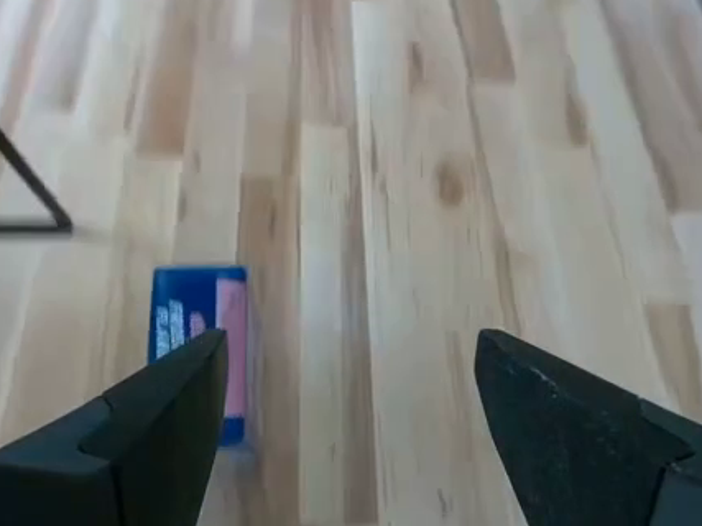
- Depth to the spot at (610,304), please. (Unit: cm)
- ~36.7 cm.
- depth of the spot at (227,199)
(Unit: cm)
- ~38.0 cm.
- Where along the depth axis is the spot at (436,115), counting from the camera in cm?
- ~42.6 cm.
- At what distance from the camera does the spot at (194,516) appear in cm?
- ~8.4 cm.
